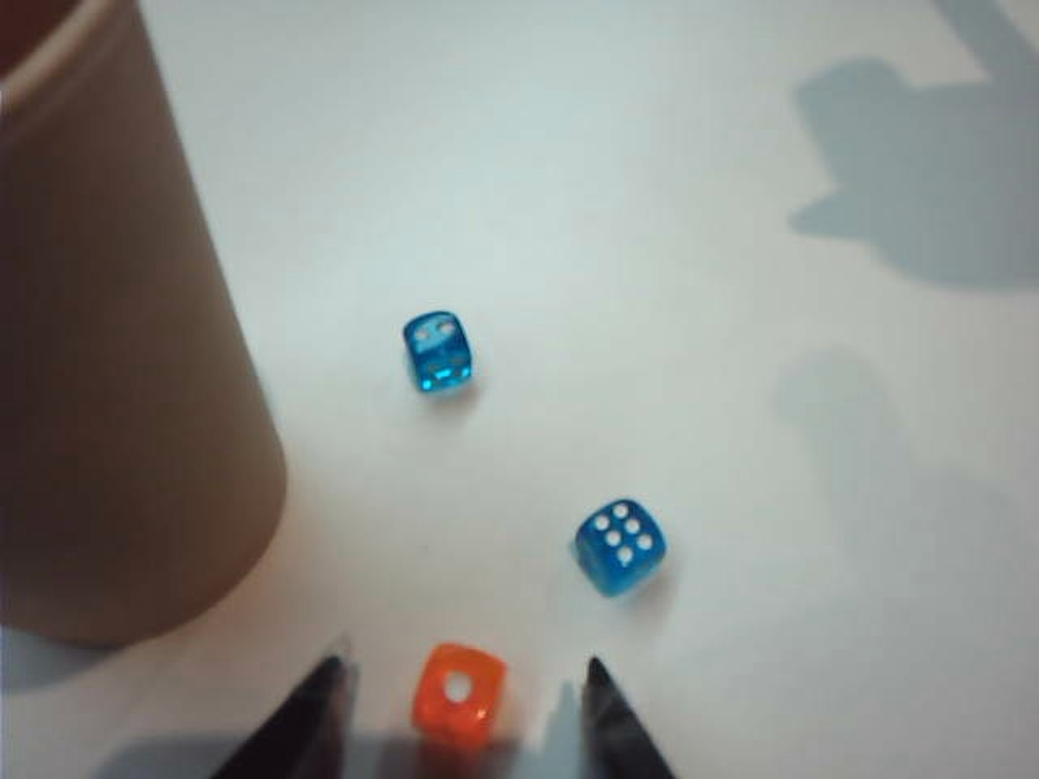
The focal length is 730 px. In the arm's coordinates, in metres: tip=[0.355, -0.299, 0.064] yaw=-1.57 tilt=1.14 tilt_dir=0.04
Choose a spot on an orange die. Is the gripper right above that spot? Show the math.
Orange die: at (463, 677)
Going straight down, the gripper lands at: (476, 714)
Gap right in the image ~ -0.003 m
Gap up in the image ~ 0.006 m
Image right, in the arm's axes = (cos(yaw), sin(yaw)) = (cos(-1.57), sin(-1.57)) = (0.001, -1.000)
Image up, in the arm's axes = (-sin(yaw), cos(yaw)) = (1.000, 0.001)
Move = gap right * image right + gap up * image up = -0.003 * (0.001, -1.000) + 0.006 * (1.000, 0.001) = (0.006, 0.003) m
Target = tip + move = (0.355, -0.299) + (0.006, 0.003) = (0.361, -0.296) m
Length of the move = sqrt(0.006**2 + 0.003**2) = 0.007 m
Lined up (within 0.02 m)? 0.007 < 0.02, so yes
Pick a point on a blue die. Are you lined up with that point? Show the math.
Blue die: at (622, 547)
Going straight down, the gripper lands at: (476, 714)
Gap right in the image ~ 0.022 m
Gap up in the image ~ 0.025 m
Image right, in the arm's axes = (cos(yaw), sin(yaw)) = (cos(-1.57), sin(-1.57)) = (0.001, -1.000)
Image up, in the arm's axes = (-sin(yaw), cos(yaw)) = (1.000, 0.001)
Move = gap right * image right + gap up * image up = 0.022 * (0.001, -1.000) + 0.025 * (1.000, 0.001) = (0.025, -0.022) m
Target = tip + move = (0.355, -0.299) + (0.025, -0.022) = (0.380, -0.321) m
Length of the move = sqrt(0.025**2 + (-0.022)**2) = 0.033 m
Lined up (within 0.02 m)? 0.033 >= 0.02, so no
